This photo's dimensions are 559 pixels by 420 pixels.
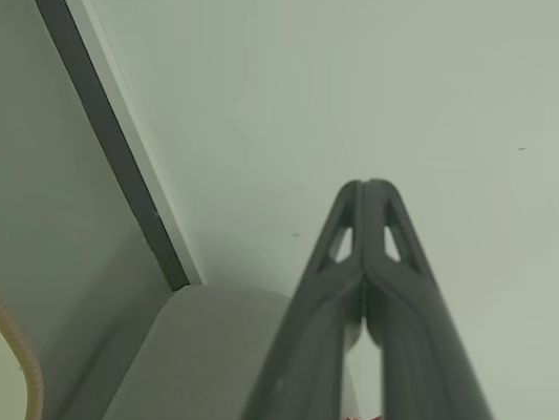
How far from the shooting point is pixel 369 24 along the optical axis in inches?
22.66

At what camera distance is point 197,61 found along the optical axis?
646 mm

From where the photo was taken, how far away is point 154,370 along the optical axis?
27.20 inches

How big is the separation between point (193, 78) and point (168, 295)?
41.8 cm

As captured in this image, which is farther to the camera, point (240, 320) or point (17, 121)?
point (240, 320)

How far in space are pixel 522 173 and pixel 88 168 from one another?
0.610m

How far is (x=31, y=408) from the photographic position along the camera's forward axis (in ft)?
1.569

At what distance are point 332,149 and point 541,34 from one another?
0.985 ft

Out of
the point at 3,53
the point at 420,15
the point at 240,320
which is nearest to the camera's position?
the point at 420,15

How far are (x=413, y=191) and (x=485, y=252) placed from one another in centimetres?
16.0

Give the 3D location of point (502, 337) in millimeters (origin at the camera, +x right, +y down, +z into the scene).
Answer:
(381, 220, 826)

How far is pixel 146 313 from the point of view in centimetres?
86.9

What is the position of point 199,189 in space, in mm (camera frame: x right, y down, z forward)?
(-113, -31, 769)

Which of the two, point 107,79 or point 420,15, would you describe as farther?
point 107,79

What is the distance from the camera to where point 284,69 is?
0.630 m

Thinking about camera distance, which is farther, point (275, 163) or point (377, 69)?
point (275, 163)

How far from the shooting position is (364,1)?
1.839 feet

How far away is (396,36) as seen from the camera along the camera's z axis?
57.8 cm

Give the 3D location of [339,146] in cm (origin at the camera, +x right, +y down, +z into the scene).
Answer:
(8.3, -8.7, 68.3)

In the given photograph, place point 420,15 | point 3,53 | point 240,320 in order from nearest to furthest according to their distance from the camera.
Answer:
1. point 420,15
2. point 3,53
3. point 240,320

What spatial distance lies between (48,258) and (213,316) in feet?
0.739

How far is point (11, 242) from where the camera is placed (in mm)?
642

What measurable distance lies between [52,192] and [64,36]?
7.89 inches
